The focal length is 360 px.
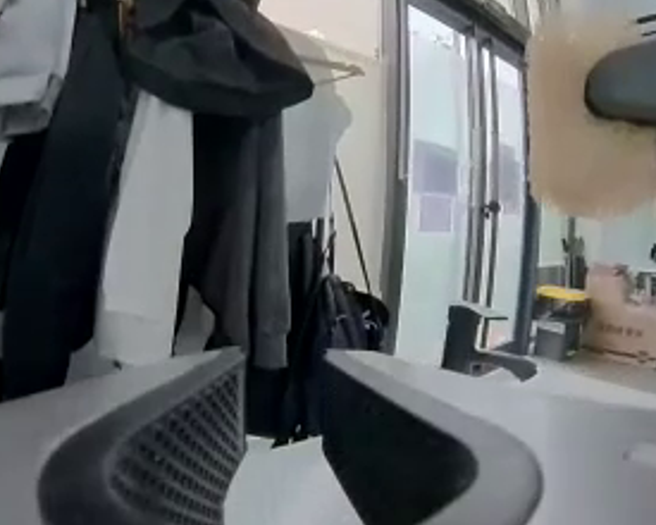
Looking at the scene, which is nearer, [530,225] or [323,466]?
[323,466]

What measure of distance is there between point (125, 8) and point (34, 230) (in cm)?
40.8

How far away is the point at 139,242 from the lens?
509 mm

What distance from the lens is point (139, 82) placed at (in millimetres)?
488

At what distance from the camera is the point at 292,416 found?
84.7cm

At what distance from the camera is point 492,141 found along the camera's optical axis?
7.945ft

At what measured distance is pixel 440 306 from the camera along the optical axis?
2.304 meters

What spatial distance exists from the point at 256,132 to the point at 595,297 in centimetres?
325.0

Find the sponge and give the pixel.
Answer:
(588, 127)

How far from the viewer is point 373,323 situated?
3.393ft

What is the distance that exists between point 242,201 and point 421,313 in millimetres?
1744

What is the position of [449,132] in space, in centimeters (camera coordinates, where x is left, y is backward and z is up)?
(-81.1, -220.1, 81.3)

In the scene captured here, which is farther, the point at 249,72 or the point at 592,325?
the point at 592,325

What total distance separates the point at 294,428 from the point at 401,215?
133.8 cm

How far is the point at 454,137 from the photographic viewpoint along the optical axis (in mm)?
2236

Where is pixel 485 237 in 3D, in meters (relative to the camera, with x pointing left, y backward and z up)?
(-1.100, -2.470, 0.145)

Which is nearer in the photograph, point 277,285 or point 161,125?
point 161,125

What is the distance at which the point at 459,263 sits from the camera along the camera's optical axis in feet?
7.791
